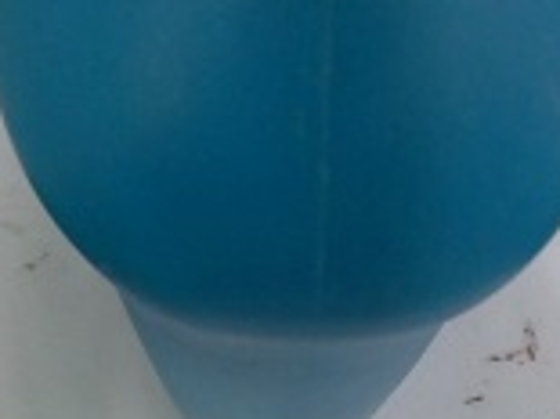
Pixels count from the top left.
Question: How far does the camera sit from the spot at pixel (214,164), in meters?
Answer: 0.051 meters

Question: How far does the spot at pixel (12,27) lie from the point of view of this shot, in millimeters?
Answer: 55 millimeters

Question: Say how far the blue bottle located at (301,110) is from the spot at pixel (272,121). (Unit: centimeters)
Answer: 0.2 centimeters

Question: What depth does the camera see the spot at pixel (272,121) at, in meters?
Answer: 0.050 meters

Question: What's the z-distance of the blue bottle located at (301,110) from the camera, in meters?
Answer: 0.049 meters

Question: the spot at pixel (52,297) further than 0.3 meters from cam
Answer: No

